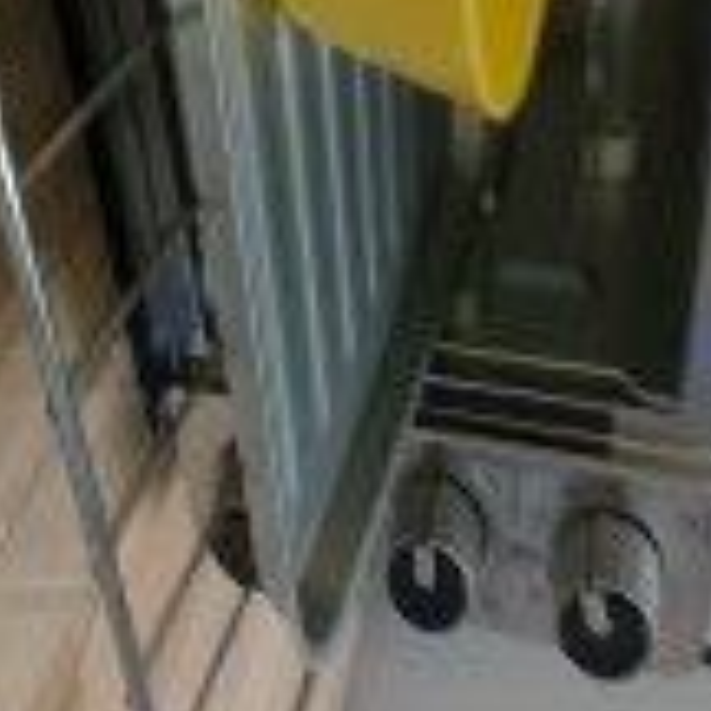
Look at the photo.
[request] Locate an oven and estimate the distance from the camera (inches).
[reply] x=595, y=339, 11.3 inches
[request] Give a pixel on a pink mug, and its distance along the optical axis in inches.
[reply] not visible
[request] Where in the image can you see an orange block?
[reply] no orange block in view
[request] Is point x=615, y=529 nearer the camera than point x=266, y=516 is? Reply YES or NO.
[reply] NO
